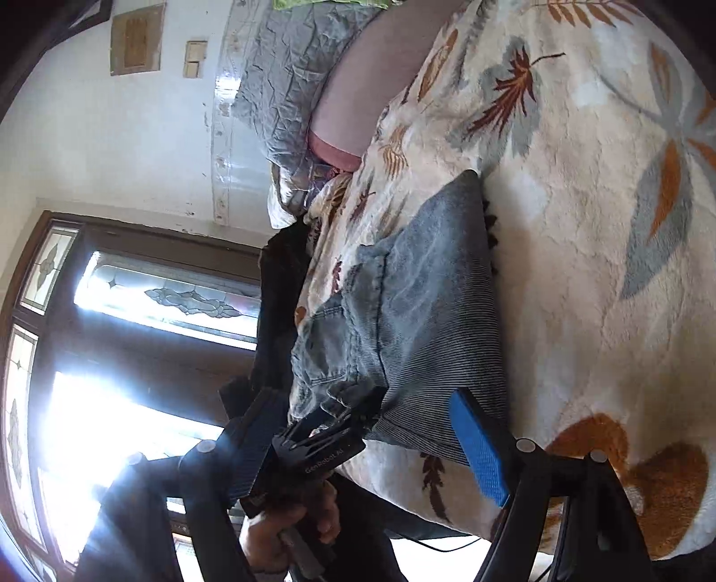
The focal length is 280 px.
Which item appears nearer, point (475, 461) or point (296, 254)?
point (475, 461)

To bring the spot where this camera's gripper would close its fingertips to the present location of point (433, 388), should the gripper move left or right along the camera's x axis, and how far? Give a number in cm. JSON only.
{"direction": "right", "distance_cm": 4.1}

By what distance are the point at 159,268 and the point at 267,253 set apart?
0.875 m

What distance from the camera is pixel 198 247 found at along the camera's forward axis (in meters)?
1.347

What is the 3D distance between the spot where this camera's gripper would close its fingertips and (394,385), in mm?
77

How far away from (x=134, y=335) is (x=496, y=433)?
151.0cm

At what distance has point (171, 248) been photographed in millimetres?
1274

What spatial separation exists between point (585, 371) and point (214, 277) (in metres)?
1.567

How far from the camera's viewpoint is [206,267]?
4.394 feet

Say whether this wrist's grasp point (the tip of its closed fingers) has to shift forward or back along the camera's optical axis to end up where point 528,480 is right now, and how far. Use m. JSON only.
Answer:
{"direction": "back", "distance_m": 0.073}

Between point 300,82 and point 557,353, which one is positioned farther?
point 300,82

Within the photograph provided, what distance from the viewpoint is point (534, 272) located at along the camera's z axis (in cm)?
12.4

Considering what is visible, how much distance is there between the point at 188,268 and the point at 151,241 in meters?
0.329

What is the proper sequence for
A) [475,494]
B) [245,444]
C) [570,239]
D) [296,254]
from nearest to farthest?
1. [245,444]
2. [570,239]
3. [475,494]
4. [296,254]

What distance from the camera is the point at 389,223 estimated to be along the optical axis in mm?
349

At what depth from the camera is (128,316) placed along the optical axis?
105.9cm

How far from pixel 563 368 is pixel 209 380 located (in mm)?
1358

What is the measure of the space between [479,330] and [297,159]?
31.62 inches

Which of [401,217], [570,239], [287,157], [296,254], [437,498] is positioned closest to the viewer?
[570,239]

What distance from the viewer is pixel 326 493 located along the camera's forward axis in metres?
0.217

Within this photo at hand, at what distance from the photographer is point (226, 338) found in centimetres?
127.6

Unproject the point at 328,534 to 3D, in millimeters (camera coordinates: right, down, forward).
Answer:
(-32, 210, 201)

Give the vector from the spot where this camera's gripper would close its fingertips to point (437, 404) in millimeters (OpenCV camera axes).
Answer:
(42, 15, 20)

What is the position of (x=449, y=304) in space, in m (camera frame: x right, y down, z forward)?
(0.052, -0.006, 0.160)

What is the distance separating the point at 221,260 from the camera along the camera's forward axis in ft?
4.555

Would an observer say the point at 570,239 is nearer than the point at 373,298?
Yes

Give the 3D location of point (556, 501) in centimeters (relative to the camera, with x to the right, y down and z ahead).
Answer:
(8.7, 8.3, 7.7)
